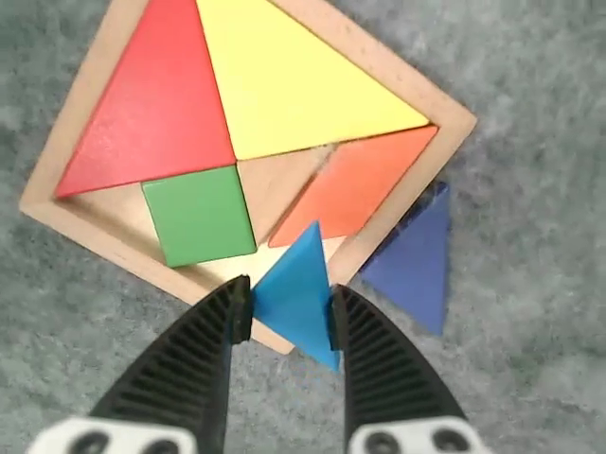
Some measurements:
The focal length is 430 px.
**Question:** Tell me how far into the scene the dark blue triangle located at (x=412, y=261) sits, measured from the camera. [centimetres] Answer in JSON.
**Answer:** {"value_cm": 16.8}

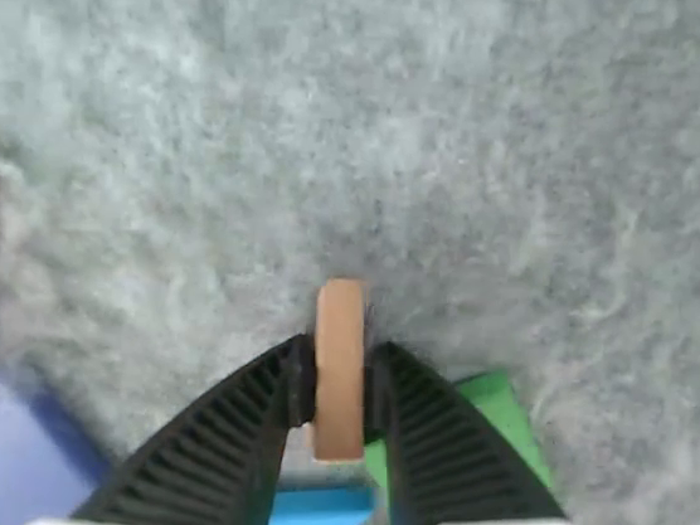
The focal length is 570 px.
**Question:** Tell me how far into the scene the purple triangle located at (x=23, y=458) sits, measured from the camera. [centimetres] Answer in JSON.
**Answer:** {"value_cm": 12.2}

